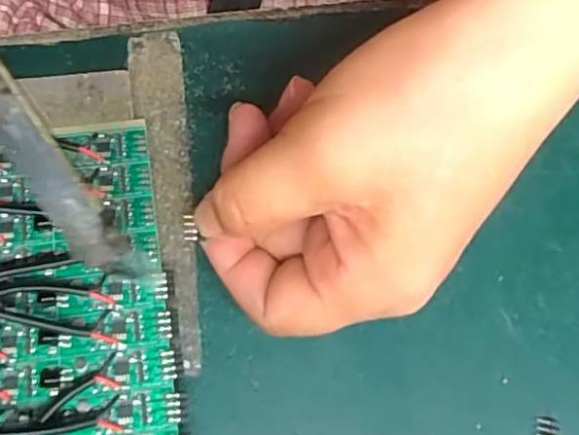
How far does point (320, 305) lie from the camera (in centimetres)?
18.0

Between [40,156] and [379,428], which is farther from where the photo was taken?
[379,428]

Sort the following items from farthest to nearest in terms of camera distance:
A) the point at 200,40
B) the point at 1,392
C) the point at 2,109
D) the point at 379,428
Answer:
the point at 200,40
the point at 379,428
the point at 1,392
the point at 2,109

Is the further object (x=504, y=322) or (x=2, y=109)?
(x=504, y=322)

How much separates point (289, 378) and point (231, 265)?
0.049 meters

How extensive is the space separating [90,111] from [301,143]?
10.2 cm

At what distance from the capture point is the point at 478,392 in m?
0.225

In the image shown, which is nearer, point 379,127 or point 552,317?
point 379,127

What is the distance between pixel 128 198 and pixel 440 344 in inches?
4.95

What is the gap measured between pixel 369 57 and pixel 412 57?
0.45 inches

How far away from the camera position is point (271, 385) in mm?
214

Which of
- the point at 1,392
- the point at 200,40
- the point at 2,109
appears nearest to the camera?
the point at 2,109

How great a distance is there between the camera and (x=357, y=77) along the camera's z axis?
15.4 cm

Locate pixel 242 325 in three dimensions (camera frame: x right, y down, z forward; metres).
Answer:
(-0.018, 0.039, 0.216)

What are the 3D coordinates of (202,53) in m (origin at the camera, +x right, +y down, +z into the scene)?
(-0.037, -0.070, 0.237)

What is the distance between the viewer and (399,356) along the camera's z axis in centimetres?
22.2

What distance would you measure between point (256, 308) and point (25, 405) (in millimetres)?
84

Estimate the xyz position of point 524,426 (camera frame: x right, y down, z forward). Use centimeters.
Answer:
(8.0, 7.2, 22.5)

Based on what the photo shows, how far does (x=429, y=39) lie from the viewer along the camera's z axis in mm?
152

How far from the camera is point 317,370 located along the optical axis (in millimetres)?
217

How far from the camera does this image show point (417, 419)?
0.219 meters

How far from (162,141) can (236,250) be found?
0.198ft

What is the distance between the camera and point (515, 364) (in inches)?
9.06
